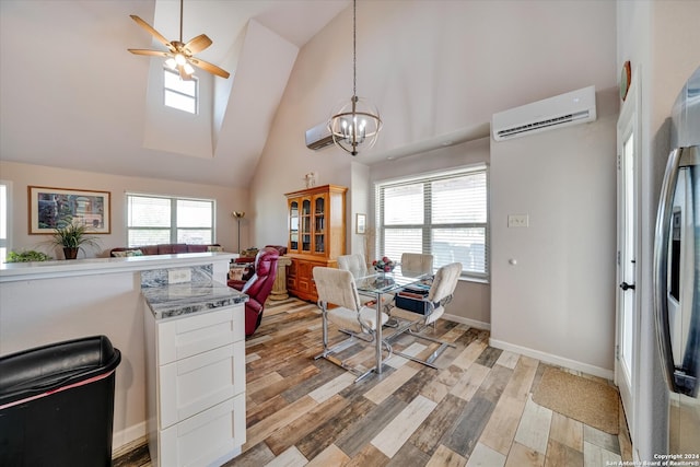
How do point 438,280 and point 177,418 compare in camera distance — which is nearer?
point 177,418

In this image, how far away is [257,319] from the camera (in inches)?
123

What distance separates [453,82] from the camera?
3031mm

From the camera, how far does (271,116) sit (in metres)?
5.95

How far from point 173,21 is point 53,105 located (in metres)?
2.38

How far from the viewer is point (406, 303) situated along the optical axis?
2795 millimetres

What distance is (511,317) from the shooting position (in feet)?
8.70

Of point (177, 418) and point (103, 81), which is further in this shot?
point (103, 81)

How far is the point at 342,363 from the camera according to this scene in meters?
2.43

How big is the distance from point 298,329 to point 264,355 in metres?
0.72

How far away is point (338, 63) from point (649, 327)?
16.1ft

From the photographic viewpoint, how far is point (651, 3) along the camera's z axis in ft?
3.53

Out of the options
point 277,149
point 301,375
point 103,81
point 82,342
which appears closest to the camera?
point 82,342

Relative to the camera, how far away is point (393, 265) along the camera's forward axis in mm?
3121

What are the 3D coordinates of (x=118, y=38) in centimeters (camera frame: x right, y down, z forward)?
(-362, -305, 398)

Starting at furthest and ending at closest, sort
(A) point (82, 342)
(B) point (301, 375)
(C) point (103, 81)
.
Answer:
(C) point (103, 81)
(B) point (301, 375)
(A) point (82, 342)

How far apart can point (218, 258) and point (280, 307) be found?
2.69 meters

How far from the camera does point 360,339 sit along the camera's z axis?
298 cm

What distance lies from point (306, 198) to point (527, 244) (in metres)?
3.52

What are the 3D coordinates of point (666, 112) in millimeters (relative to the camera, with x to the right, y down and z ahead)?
(1323, -507, 1062)

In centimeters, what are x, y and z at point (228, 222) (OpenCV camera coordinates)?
(-335, -30, 698)

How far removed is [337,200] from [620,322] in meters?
3.55
